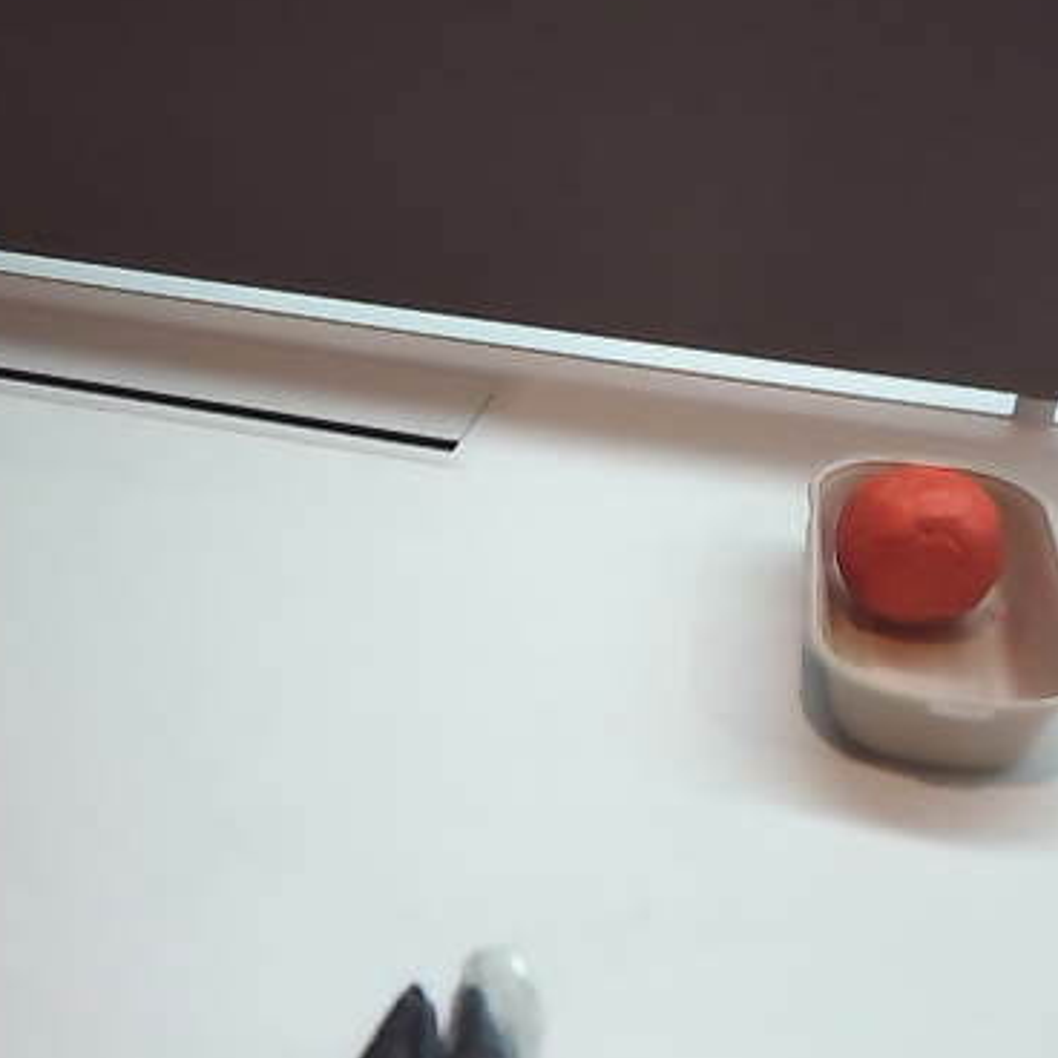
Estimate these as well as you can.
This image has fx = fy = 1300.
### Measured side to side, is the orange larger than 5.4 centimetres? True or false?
True.

